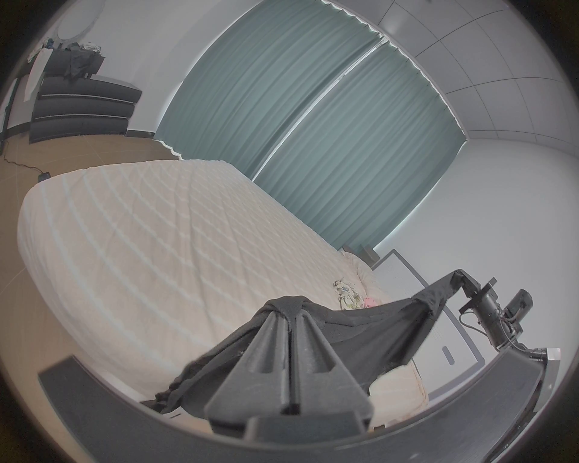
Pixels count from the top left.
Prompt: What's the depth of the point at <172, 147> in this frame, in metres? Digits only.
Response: 1.60

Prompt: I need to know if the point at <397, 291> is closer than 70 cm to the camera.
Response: No

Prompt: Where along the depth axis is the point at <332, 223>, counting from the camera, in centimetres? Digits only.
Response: 191

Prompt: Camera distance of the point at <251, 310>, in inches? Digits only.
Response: 16

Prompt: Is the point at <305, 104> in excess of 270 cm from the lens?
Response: No

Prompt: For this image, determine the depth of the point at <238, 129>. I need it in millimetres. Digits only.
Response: 1521

